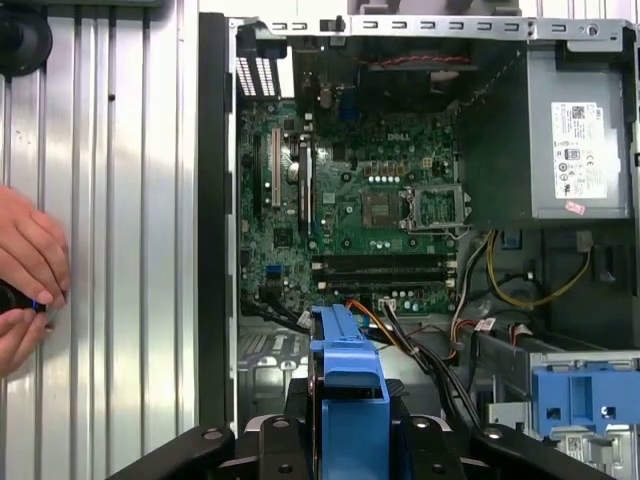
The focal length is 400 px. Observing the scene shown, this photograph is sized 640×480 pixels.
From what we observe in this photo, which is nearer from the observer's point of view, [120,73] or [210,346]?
[210,346]

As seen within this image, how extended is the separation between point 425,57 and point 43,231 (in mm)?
425

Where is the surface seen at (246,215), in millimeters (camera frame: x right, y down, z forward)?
(-79, -32, 444)

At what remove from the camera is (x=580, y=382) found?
299 millimetres

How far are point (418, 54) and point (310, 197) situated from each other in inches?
6.01

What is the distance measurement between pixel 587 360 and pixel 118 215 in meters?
0.48

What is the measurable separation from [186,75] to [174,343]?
316 mm

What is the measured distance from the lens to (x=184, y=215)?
18.19 inches

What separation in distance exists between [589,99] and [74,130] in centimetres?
52.6

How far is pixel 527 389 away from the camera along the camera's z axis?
1.012ft

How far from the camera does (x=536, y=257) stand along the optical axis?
463mm

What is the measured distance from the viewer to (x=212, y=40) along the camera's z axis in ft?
0.96

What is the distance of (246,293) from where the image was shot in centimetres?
43.5

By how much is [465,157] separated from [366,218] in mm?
129

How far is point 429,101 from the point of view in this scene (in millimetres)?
378

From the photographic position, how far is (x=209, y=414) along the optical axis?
283 millimetres

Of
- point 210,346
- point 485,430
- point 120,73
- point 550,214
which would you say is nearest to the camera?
point 485,430

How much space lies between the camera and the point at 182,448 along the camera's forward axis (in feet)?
0.33

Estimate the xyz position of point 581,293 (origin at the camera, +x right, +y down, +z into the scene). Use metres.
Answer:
(0.259, 0.048, 0.386)

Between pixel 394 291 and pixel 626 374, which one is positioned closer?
pixel 626 374

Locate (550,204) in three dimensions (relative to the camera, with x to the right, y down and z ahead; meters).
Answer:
(0.185, -0.032, 0.312)

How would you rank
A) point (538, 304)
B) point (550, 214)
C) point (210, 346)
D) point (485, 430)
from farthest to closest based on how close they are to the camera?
point (538, 304) > point (550, 214) > point (210, 346) > point (485, 430)

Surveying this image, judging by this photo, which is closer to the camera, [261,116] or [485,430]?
[485,430]
